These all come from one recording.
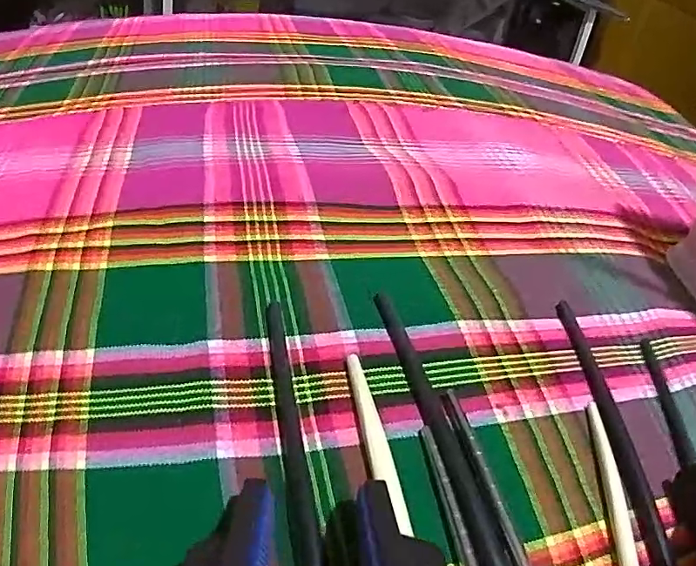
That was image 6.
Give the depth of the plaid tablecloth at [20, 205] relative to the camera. approximately 19.0 cm
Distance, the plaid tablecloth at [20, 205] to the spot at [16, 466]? approximately 12.2 cm
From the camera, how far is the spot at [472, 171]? approximately 26.2 cm
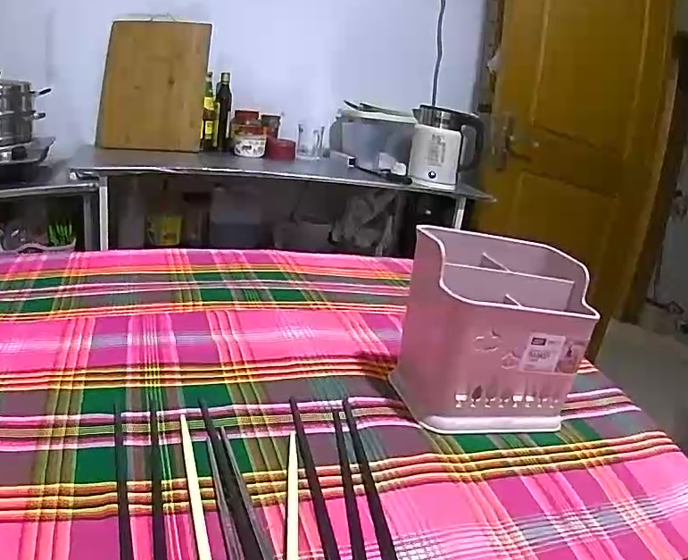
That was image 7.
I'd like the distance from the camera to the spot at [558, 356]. approximately 43.0 cm
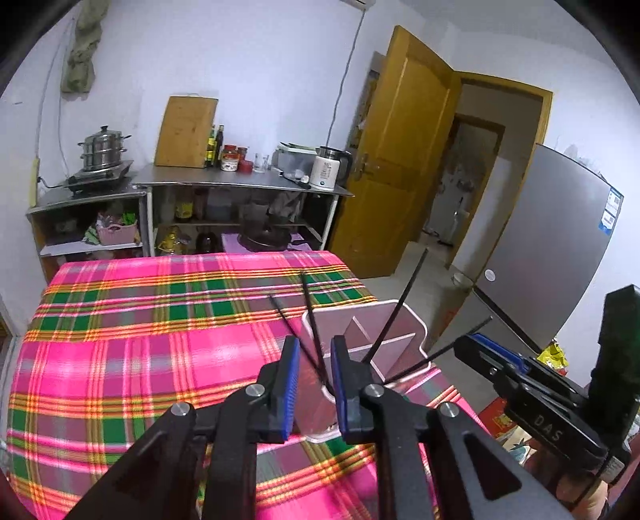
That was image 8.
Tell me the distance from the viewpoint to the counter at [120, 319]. approximately 31.4 cm
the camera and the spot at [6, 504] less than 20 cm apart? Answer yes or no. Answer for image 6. yes
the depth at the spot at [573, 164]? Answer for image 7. approximately 183.4 cm
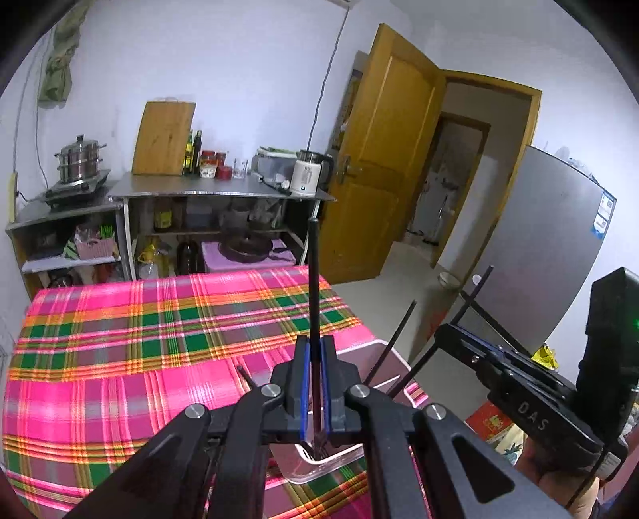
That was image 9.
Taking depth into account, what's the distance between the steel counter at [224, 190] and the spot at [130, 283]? approximately 76.9 cm
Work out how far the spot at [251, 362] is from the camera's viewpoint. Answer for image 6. approximately 15.1 cm
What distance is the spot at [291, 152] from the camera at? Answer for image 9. approximately 132.1 cm
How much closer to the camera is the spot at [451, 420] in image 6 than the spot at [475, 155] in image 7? 146.3 cm
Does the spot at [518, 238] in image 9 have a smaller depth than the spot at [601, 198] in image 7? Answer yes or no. yes
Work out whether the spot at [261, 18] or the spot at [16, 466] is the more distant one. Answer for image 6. the spot at [261, 18]
